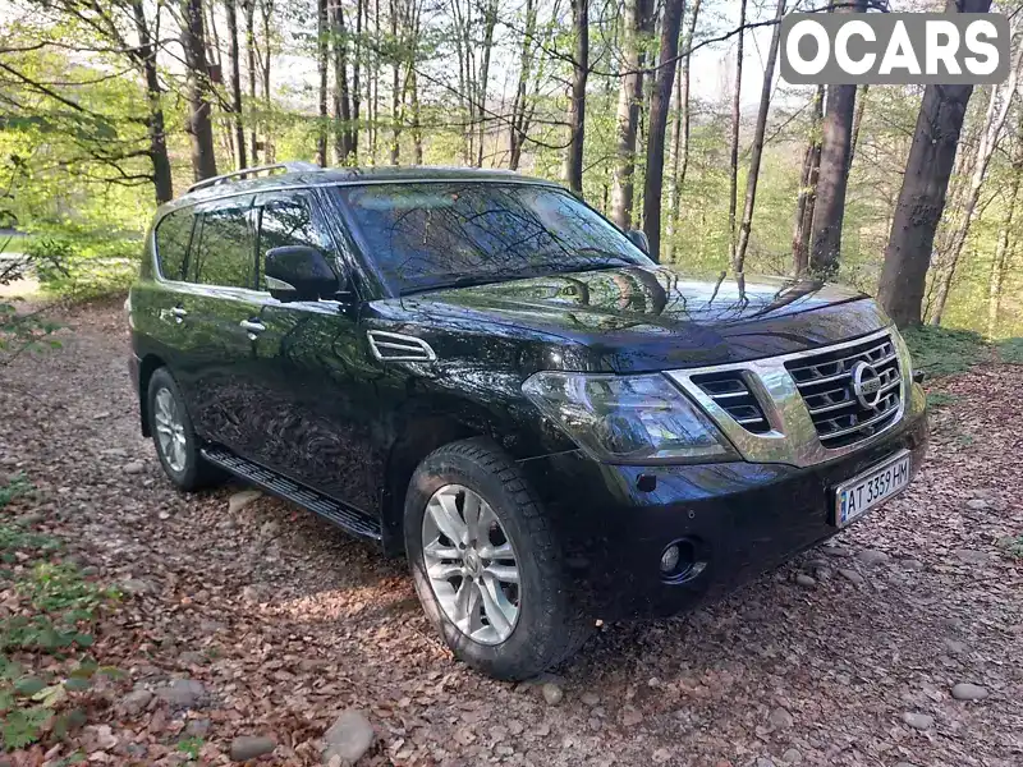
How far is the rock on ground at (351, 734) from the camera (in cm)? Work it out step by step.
Edges: (349, 708), (349, 766)
True span: about 19.2 cm
Span in the image = 766 - 708 = 58 px
Focal length: about 710 px
Distance from the camera = focal length * true span / span in the image = 710 * 19.2 / 58 = 235.0 cm
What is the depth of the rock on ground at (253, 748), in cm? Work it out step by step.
Edges: (229, 749), (276, 746)
True span: about 14.9 cm
Span in the image = sqrt((276 - 229)^2 + (749 - 746)^2) = 47 px
Distance from the camera = focal length * true span / span in the image = 710 * 14.9 / 47 = 225.1 cm
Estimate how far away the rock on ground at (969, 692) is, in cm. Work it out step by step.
Edges: (950, 692), (988, 692)
True span: about 13.7 cm
Span in the image = 988 - 950 = 38 px
Distance from the camera = focal length * true span / span in the image = 710 * 13.7 / 38 = 256.0 cm
